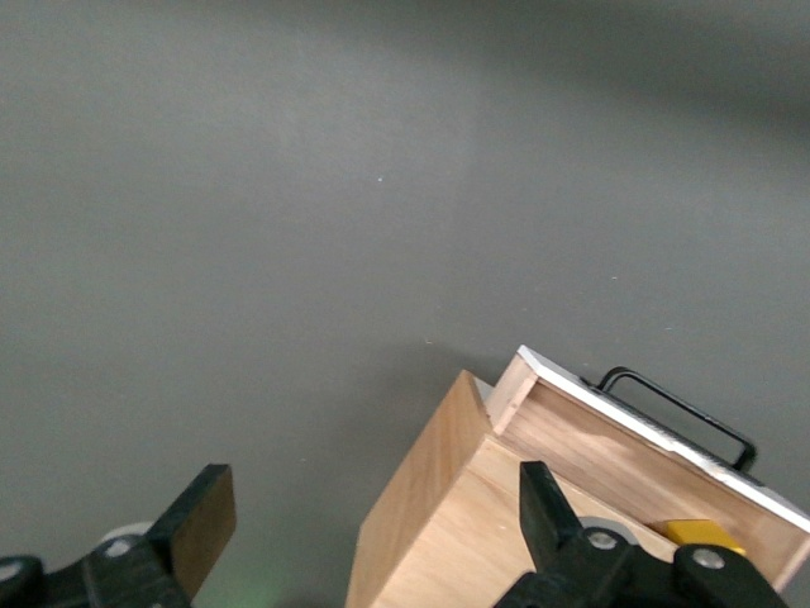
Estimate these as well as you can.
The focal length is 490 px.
Please give the horizontal and the vertical move that line up the jaws with the box at (456, 508). A rough figure will do. Spell it out. right by five centimetres and down by thirteen centimetres
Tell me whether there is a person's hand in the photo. No, there is no person's hand in view.
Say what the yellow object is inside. The open wooden drawer
Does the TCP fall short of the box at (456, 508) after 50 centimetres along its heading? no
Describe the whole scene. A light wooden box with an open drawer sits on a plain grey surface, and the drawer has a black handle and a yellow object inside. Two black gripper fingers reach in from the bottom of the view.
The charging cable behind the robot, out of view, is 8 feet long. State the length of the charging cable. 8 feet
